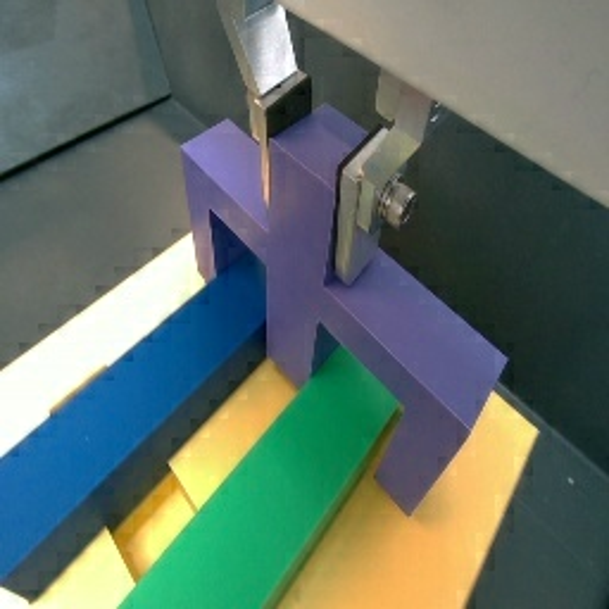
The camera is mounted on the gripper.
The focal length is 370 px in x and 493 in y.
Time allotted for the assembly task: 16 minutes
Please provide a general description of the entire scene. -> A metal gripper is holding the upright part of a purple block whose legs straddle a blue bar and a green bar. The bars lie side by side above a yellow base, and the surroundings are dark grey.
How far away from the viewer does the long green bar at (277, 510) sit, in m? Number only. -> 0.150
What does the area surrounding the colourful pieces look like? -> The surrounding area consists of plain, dark grey surfaces.
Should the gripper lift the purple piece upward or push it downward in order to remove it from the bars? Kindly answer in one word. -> Upward
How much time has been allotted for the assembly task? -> The time allotted for the assembly task is 16 minutes.
